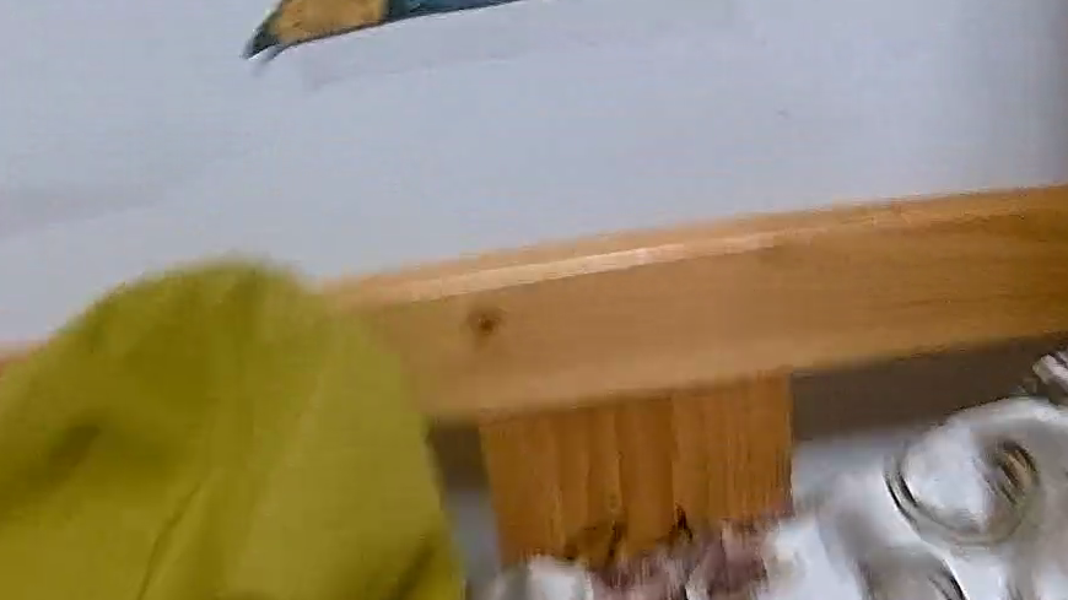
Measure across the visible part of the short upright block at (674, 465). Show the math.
True span ~ 11.9 cm
Edge pixels: (491, 494), (789, 448)
Span in pixels = sqrt((789 - 491)**2 + (494 - 448)**2) = 302 px
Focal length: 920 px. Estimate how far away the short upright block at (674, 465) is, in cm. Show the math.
Depth = focal length * true span / span in pixels = 920 * 11.9 / 302 = 36.3 cm
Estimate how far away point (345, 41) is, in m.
0.36
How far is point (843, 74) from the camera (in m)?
0.34
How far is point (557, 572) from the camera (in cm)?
32.4
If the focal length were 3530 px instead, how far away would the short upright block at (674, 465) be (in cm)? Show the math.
Depth = focal length * true span / span in pixels = 3530 * 11.9 / 302 = 139.1 cm
